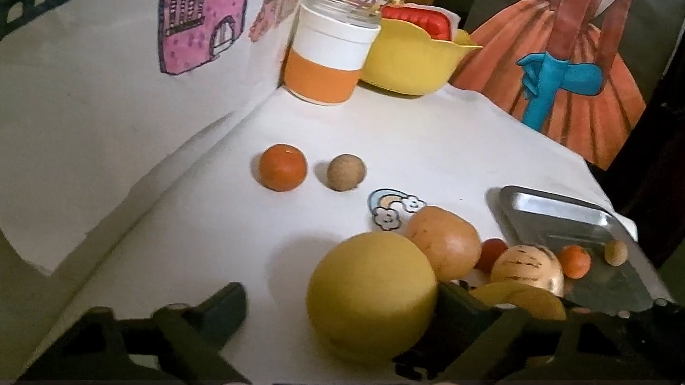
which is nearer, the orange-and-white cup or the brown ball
the brown ball
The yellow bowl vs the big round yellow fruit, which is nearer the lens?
the big round yellow fruit
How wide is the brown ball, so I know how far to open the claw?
29mm
